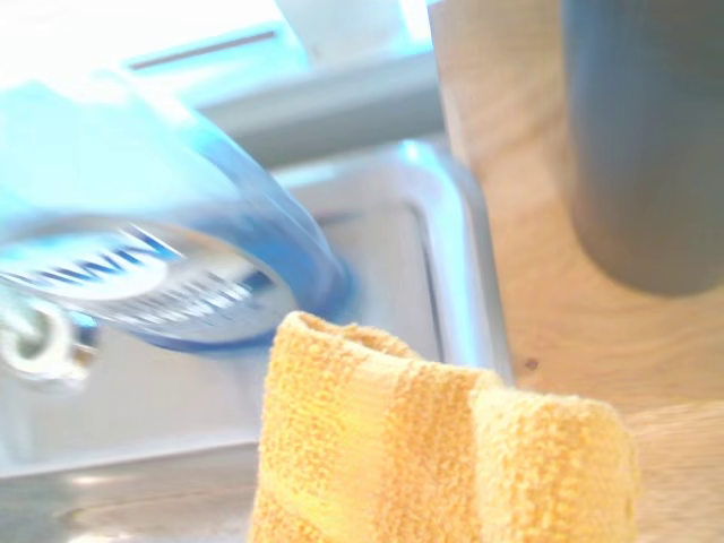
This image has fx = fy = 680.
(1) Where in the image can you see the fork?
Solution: I can't answer that: there isn't a fork in the photo.
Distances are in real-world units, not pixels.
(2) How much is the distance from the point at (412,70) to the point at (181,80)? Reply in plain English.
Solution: Somewhere around 14.3 cm.
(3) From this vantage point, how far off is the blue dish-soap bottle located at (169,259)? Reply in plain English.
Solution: The blue dish-soap bottle located at (169,259) sits about 19.7 cm away.
